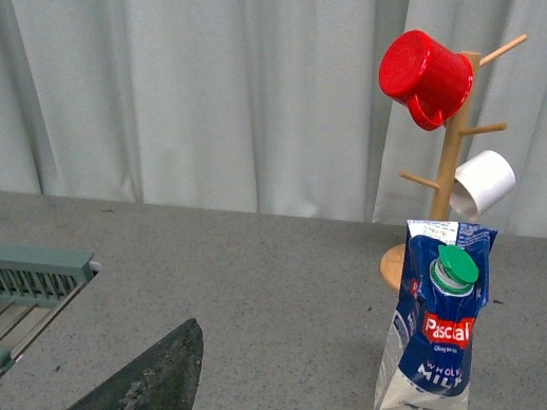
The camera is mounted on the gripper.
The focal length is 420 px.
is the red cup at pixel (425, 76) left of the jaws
No
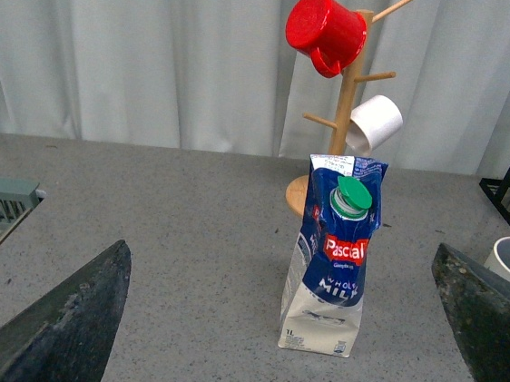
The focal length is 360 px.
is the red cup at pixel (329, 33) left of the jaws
No
